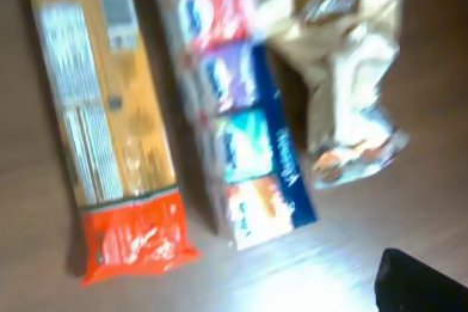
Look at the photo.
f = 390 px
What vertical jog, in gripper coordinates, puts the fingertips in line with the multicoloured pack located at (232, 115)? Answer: 45 millimetres down
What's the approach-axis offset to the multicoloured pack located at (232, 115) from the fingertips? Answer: approximately 203 millimetres
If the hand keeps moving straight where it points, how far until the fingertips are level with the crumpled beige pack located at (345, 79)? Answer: approximately 257 millimetres
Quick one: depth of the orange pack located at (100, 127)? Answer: approximately 301 millimetres
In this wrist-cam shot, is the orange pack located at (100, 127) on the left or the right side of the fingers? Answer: left
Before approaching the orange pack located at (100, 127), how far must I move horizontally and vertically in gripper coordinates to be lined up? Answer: 68 millimetres to the left, then 55 millimetres down
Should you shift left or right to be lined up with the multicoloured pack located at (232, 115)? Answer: right
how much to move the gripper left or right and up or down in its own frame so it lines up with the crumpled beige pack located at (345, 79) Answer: 139 millimetres to the right, then 33 millimetres down
